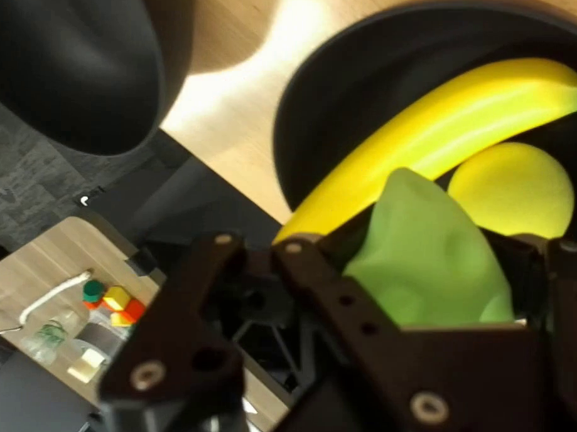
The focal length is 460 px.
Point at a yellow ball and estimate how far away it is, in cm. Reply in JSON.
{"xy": [510, 188], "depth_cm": 21.2}
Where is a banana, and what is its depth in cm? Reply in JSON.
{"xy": [513, 94], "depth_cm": 19.0}
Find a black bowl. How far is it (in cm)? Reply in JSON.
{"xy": [407, 48], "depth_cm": 22.4}
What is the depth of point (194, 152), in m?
0.360
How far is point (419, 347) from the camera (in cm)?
7.9
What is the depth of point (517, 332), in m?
0.091
